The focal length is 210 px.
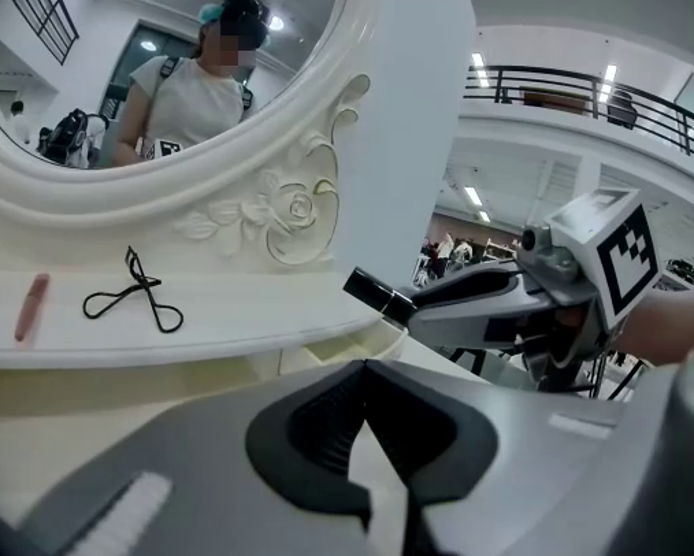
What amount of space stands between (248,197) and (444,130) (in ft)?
2.17

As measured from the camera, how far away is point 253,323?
0.577 ft

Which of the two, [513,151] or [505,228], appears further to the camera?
[505,228]

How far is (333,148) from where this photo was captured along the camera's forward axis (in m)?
0.26

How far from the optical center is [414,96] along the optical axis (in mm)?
366

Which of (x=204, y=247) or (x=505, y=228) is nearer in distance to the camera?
(x=204, y=247)

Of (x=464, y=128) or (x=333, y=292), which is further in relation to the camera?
(x=464, y=128)

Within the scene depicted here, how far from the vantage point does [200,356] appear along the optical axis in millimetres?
129

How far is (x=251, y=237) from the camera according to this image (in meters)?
0.24

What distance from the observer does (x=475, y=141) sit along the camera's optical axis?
2.01 meters

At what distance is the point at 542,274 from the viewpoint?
0.375 ft

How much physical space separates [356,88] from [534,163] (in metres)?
3.24

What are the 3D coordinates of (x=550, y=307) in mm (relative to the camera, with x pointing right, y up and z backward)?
(123, -21, -93)

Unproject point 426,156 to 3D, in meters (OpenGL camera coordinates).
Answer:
(0.226, 0.350, -0.511)

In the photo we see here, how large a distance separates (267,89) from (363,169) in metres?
0.22

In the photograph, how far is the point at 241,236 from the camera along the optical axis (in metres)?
0.23

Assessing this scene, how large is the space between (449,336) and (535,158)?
3.20 metres
